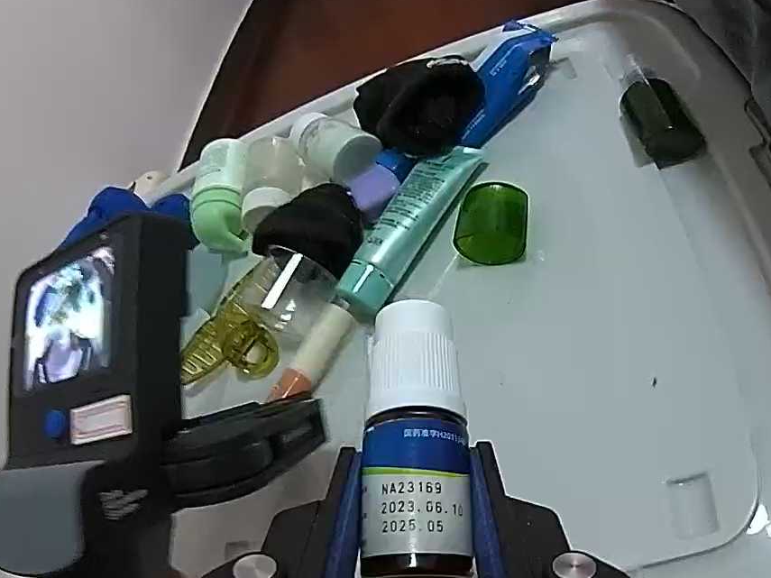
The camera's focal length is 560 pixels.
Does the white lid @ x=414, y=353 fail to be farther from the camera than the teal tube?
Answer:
yes
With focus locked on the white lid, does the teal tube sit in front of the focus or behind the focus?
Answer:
behind the focus
